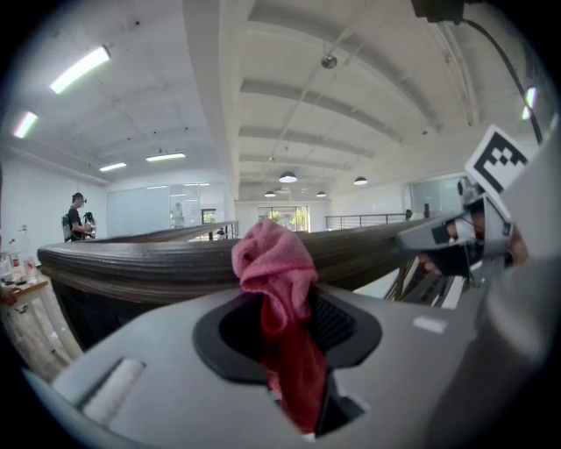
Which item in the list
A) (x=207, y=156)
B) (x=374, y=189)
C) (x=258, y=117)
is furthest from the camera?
(x=374, y=189)

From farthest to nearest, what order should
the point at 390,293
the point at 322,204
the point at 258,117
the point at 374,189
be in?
the point at 322,204
the point at 374,189
the point at 258,117
the point at 390,293

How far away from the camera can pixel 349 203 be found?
6285mm

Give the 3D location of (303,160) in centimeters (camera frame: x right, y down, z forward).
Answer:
(95.7, -246.6, 536.0)

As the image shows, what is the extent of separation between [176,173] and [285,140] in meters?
3.94

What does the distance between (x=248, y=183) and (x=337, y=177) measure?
477.1cm

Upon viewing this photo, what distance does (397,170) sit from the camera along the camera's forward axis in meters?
3.97

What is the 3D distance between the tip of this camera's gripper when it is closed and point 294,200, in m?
6.60

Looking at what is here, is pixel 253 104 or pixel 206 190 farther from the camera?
pixel 206 190

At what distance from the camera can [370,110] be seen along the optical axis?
2.47 metres

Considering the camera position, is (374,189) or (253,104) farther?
(374,189)

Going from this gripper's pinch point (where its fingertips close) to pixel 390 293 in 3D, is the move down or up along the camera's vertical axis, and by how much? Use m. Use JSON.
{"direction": "down", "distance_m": 1.676}

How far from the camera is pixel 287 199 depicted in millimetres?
6658

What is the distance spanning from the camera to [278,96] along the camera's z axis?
216.7cm

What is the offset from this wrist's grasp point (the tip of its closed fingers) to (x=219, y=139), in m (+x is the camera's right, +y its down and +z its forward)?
(-0.851, -1.103, 1.423)

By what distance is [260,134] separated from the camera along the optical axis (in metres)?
3.51

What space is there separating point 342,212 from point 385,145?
149.86 inches

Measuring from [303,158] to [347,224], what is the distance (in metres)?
3.89

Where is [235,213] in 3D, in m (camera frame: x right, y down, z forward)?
(-2.221, -0.164, 6.076)

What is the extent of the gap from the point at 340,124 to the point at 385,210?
397.7 centimetres

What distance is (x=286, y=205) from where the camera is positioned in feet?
22.03

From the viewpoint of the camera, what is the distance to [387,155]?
4.25 m

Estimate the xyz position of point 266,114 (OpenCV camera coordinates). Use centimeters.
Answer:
(-40.5, -266.9, 288.1)

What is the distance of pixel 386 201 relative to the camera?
468.0cm

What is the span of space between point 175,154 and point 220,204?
7.874 ft

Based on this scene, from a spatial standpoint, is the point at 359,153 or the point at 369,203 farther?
the point at 369,203

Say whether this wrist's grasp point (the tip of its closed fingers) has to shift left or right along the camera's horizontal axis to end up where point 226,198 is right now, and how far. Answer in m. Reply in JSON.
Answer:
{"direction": "left", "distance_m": 1.896}
